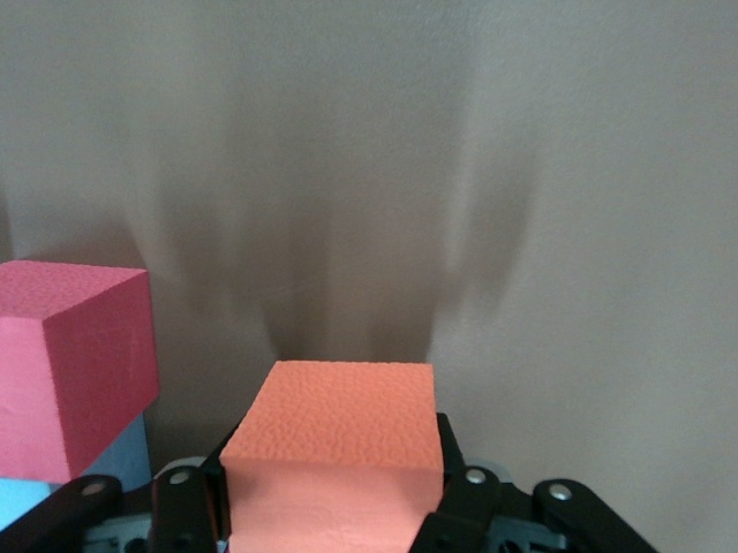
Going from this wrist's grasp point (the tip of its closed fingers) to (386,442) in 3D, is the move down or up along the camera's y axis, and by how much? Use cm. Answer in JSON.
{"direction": "up", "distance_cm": 1.8}

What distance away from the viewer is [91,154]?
0.583ft

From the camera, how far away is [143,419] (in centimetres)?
21.2

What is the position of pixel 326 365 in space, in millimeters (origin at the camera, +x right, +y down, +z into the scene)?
(-17, 31, 165)

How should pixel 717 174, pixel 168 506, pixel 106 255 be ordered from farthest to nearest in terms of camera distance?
pixel 106 255
pixel 717 174
pixel 168 506

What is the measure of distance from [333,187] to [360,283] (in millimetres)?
41

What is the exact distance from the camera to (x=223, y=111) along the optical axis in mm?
170

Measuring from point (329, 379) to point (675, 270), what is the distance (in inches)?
5.61

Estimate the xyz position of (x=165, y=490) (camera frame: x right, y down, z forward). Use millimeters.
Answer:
(-50, 51, 108)

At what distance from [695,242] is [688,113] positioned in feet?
0.16

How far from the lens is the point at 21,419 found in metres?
0.14

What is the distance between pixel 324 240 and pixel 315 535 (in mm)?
105

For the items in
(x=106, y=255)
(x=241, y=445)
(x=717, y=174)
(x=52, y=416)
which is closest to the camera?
(x=241, y=445)

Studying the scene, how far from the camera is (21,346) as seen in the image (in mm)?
137

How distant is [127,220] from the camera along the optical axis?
0.607 feet

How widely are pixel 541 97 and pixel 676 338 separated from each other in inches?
4.49

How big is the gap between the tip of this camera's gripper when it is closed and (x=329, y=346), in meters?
0.05

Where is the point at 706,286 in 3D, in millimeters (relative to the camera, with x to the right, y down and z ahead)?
(134, 2, 177)

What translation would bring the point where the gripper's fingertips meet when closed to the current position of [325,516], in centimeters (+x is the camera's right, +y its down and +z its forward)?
(-0.2, 0.1, -4.5)

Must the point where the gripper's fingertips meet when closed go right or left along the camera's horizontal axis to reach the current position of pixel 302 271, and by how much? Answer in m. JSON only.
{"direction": "left", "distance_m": 0.019}

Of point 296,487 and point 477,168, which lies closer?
point 296,487

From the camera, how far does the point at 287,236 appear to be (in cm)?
18.2

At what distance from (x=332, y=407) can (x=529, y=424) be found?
10.7 cm

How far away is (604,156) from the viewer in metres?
0.17

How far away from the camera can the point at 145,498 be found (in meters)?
0.11

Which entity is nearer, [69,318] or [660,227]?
[69,318]

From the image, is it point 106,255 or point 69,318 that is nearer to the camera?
point 69,318
